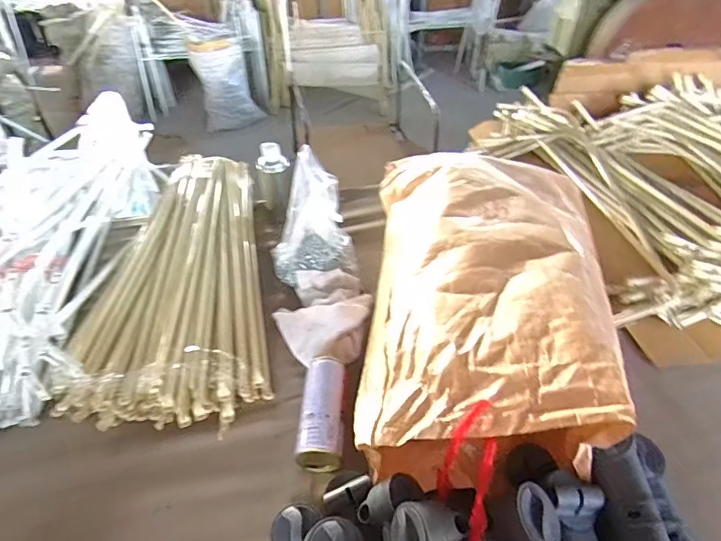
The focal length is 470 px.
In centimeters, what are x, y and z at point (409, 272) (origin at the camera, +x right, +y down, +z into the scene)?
(7.6, 0.2, 73.0)

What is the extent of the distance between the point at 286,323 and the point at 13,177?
2.715ft

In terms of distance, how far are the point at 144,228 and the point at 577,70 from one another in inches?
48.83

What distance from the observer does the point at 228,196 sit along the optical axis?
1.083m

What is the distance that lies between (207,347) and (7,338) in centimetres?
28.6

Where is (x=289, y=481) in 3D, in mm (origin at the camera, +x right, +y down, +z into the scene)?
(-101, 300, 672)

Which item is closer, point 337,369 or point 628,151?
point 337,369

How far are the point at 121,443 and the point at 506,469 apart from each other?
0.558 meters

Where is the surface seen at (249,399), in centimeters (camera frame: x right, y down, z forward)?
(-17.8, 20.6, 75.6)

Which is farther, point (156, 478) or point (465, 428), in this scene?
point (156, 478)

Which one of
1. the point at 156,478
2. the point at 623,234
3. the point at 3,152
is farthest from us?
the point at 3,152

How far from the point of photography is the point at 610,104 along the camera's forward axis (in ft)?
4.538

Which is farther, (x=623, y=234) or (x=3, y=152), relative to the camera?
(x=3, y=152)

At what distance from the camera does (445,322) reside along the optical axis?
24.00 inches

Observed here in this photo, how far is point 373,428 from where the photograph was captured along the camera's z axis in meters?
0.562

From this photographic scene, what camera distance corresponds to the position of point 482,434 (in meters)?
0.515

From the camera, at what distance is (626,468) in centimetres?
55.6

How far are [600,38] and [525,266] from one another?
1099 mm

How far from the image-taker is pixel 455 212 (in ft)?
2.552

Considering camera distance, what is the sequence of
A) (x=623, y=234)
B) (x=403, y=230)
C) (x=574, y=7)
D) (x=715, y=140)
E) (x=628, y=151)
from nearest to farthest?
(x=403, y=230) → (x=623, y=234) → (x=715, y=140) → (x=628, y=151) → (x=574, y=7)

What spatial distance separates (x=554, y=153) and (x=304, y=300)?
826 mm

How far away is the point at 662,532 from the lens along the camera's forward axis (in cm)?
51.3

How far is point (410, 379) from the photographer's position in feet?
1.950
